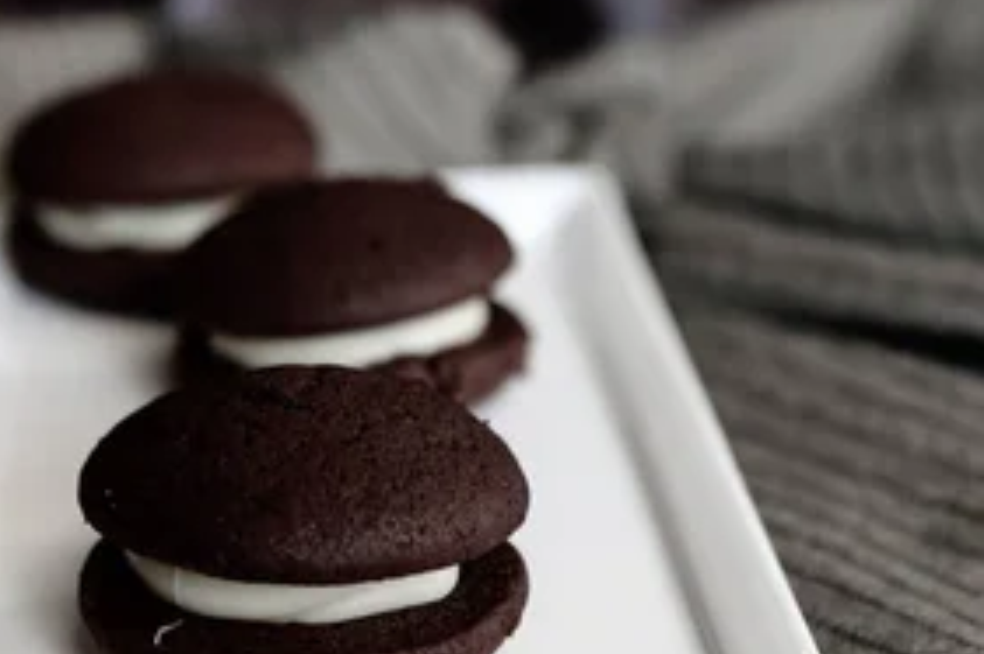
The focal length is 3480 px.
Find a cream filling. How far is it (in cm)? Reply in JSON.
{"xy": [288, 596], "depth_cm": 52.8}
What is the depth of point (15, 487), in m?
0.609
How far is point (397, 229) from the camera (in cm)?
62.3
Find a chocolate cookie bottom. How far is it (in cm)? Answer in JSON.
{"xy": [299, 648], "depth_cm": 52.2}
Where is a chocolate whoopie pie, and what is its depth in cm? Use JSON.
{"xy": [302, 543], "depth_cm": 51.9}
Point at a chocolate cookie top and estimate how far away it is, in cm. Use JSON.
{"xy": [306, 480], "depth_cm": 52.6}
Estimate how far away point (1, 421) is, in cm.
63.5
